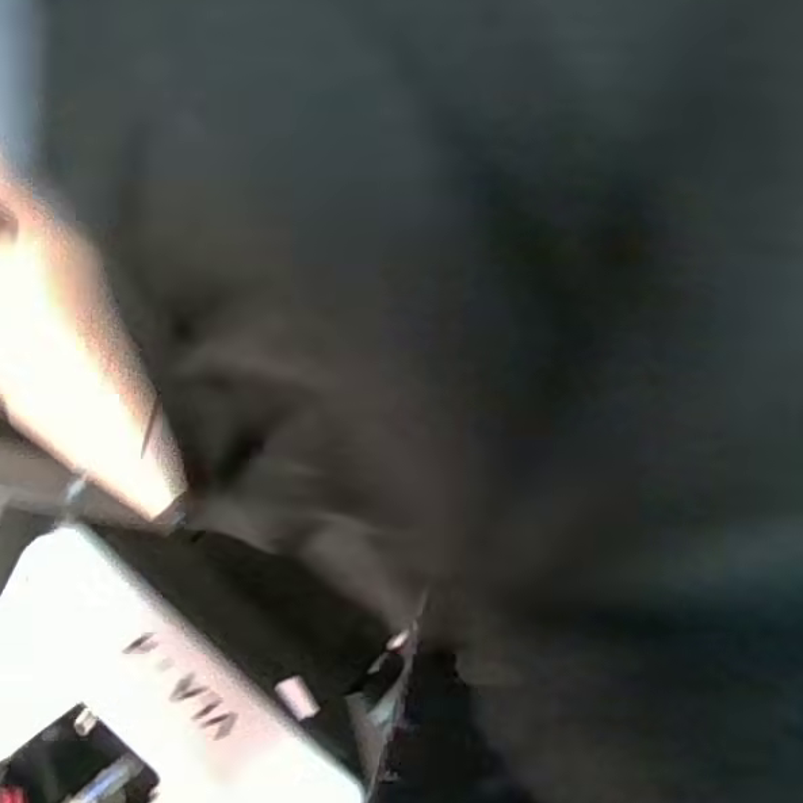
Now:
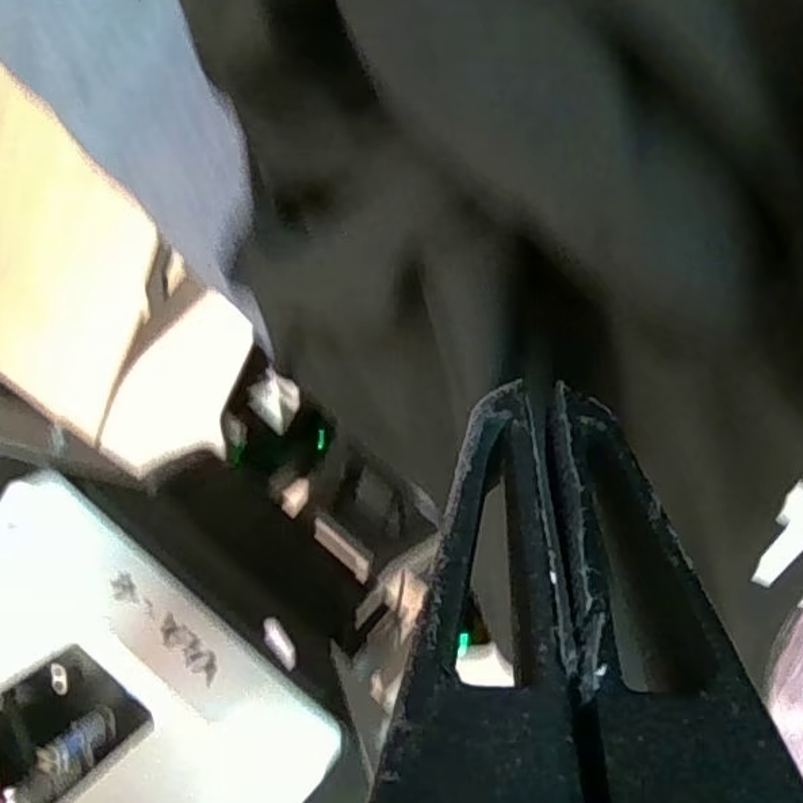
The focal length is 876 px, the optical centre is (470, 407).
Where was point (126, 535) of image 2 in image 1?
[147, 588]
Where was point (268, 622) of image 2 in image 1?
[290, 682]
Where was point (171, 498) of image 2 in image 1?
[190, 546]
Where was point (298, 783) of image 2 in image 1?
out of view
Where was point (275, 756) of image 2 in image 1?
out of view
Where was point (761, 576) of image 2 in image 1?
hidden
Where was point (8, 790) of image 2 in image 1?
out of view
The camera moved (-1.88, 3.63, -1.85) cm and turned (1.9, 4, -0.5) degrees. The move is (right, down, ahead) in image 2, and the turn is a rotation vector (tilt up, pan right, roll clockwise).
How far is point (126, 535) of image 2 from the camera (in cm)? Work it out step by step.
Same point in image 1: (147, 588)
Lens distortion: small
With the camera's turn undone = (147, 588) rotated by (-1.9, -4, 0.5) degrees = (71, 621)
Parallax in y = 621 − 535 = 86 px
Pixels from centre = 621 − 407 = 214 px
Depth = (focal length × move down − pixels from centre × move ahead) / parallax = (876 × 3.63 − 214 × (-1.85)) / 86 = (3179.88 − (-395.9)) / 86 = 3575.78 / 86 = 41.6 cm
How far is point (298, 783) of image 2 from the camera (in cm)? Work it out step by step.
Same point in image 1: out of view, so can't triangulate
Estimated depth ≈ 40.0 cm
